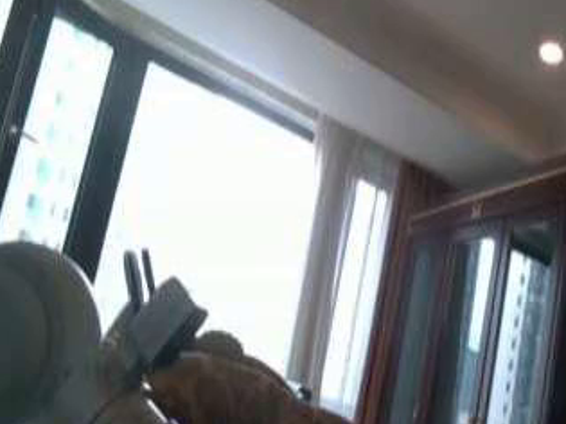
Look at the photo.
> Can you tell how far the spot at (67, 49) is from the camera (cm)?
414.2 cm.
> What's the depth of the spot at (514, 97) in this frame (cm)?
I'd say 338.0 cm.
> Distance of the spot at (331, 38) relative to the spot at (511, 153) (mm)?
Best guess: 1280 mm.
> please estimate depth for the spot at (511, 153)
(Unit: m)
Roughly 3.516 m from the viewpoint.
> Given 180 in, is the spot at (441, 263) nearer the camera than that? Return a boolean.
true
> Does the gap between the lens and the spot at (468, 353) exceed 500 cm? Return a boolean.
false
